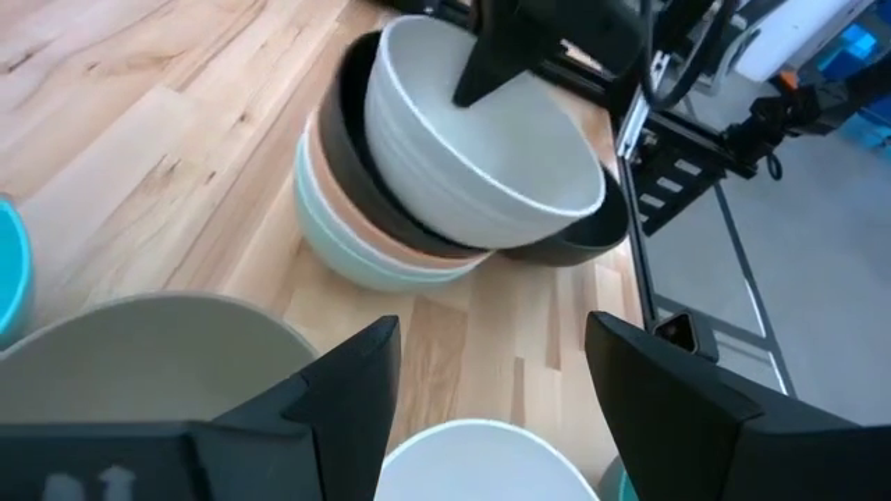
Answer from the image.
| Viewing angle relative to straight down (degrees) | 43 |
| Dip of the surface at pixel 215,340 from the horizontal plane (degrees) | 61 |
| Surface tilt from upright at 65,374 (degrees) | 25 |
